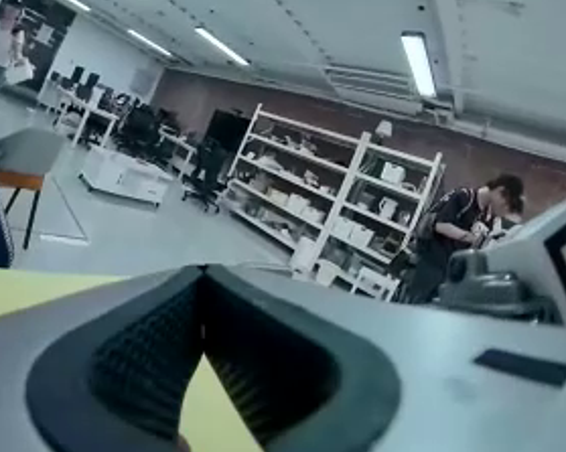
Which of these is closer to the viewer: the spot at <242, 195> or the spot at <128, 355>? The spot at <128, 355>.
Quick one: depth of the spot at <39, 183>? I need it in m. 1.34 m.
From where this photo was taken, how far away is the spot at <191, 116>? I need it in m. 4.53 m.
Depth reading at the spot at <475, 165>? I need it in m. 3.95 m.
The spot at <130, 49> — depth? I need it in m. 3.72 m.
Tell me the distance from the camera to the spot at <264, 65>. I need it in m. 4.35 m.
